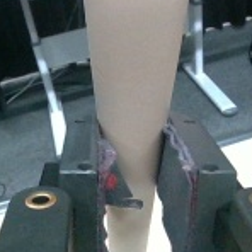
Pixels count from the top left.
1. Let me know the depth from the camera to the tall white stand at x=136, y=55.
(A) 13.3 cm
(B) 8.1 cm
(B) 8.1 cm
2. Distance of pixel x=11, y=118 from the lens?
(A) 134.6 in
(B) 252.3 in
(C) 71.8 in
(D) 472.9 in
(C) 71.8 in
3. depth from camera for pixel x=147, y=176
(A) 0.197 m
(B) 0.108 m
(B) 0.108 m
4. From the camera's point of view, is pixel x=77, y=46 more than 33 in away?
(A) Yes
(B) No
(A) Yes
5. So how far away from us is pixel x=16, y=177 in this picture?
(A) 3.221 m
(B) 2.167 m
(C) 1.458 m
(C) 1.458 m
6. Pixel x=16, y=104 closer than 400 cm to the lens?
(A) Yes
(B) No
(A) Yes
